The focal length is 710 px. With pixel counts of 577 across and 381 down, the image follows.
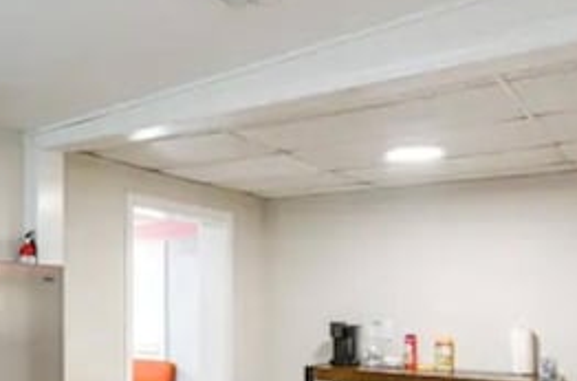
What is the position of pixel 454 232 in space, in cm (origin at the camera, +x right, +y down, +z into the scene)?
(113, 32, 539)

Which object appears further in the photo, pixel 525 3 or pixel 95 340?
pixel 95 340

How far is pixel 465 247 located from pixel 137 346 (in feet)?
11.1

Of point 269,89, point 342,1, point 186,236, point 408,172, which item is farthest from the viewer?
point 186,236

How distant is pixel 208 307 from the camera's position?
5527 mm

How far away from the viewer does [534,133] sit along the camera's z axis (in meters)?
4.01

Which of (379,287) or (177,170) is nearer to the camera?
(177,170)

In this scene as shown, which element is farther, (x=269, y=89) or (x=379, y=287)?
(x=379, y=287)

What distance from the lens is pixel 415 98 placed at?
3.25 m

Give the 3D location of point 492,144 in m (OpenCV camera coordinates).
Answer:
(1.06, -0.22, 4.24)

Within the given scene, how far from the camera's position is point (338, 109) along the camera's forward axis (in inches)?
130

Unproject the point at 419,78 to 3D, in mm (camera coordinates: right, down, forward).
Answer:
(422, -368, 2664)

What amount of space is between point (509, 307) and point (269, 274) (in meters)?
1.83

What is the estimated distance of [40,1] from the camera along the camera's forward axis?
2239 millimetres

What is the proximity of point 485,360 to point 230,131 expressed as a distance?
2688 millimetres

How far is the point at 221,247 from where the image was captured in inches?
217

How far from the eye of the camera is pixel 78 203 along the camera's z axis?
4.11 m

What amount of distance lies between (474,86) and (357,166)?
1639mm

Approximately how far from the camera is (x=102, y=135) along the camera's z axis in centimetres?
349

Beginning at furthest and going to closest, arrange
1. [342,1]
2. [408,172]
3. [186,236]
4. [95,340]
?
[186,236], [408,172], [95,340], [342,1]

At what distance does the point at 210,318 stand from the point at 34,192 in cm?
219

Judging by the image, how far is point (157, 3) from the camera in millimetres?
2330

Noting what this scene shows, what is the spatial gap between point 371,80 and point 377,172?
7.67 ft
